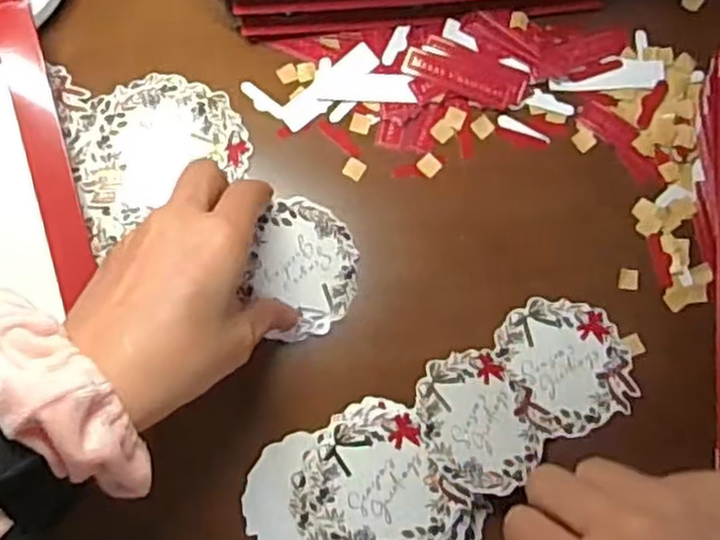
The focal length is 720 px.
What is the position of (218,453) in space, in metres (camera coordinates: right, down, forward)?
(-0.071, 0.092, 0.351)

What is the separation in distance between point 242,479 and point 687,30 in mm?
337

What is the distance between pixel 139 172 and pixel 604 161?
9.64 inches

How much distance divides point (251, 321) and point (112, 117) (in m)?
0.153

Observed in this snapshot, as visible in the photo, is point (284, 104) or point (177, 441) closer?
point (177, 441)

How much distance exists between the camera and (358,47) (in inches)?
15.53

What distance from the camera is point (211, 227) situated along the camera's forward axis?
0.935 ft

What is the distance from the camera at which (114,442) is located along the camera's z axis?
0.221 meters

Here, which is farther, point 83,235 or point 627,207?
point 627,207

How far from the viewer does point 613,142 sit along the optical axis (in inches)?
15.64

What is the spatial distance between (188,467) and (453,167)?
0.680 ft

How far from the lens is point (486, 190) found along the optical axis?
1.286ft

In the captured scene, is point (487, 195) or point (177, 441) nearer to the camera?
point (177, 441)

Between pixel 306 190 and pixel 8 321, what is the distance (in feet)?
0.610

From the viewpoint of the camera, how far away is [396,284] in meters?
0.379

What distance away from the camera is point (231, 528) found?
0.346 metres

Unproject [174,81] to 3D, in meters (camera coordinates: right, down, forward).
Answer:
(-0.100, -0.102, 0.386)

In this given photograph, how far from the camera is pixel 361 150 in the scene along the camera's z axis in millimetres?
390

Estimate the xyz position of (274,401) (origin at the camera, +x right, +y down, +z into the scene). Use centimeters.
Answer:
(-4.4, 6.7, 36.1)

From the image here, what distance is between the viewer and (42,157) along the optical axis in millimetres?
349

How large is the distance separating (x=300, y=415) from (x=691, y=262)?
0.217 m
